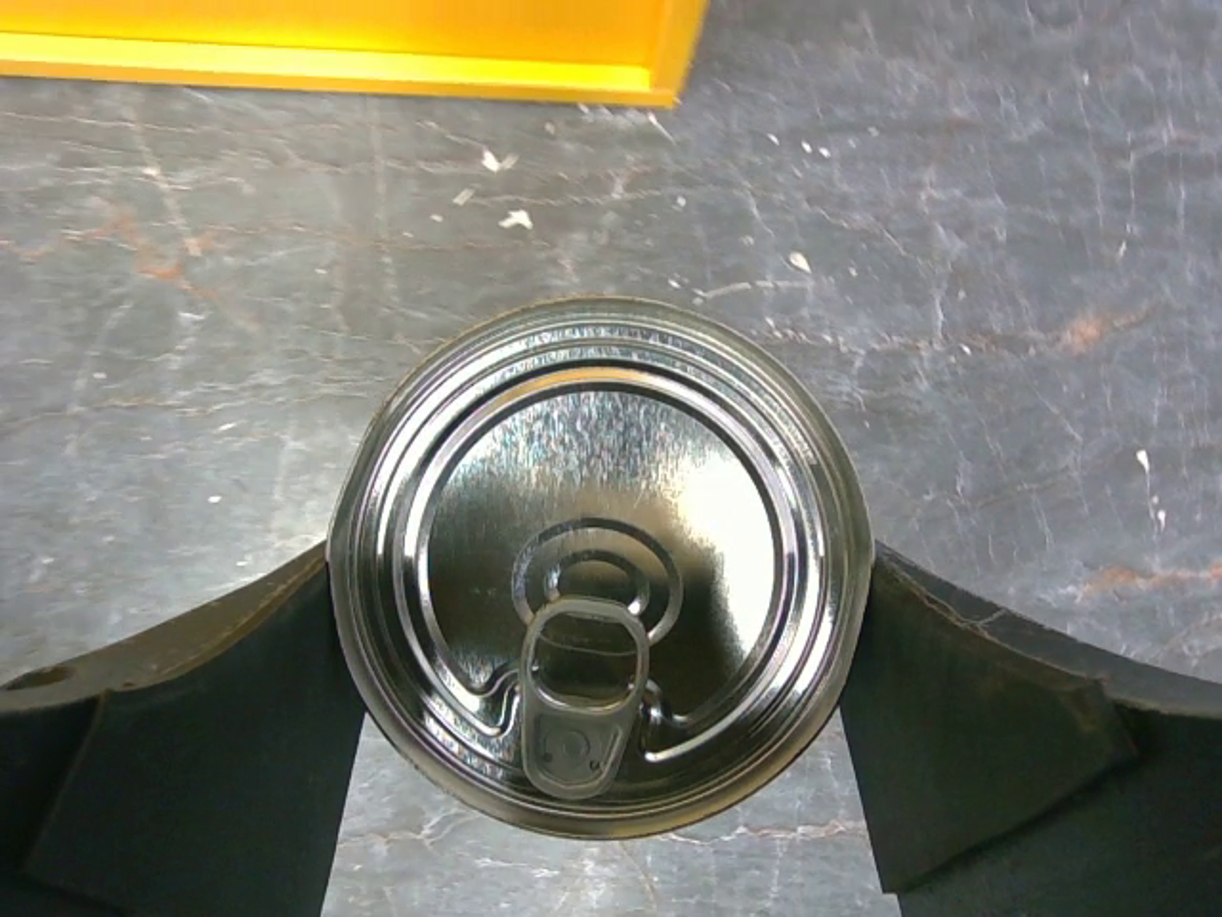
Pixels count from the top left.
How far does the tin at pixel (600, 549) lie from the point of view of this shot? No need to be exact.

Roughly 11 centimetres.

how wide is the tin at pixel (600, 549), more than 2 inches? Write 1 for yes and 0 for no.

1

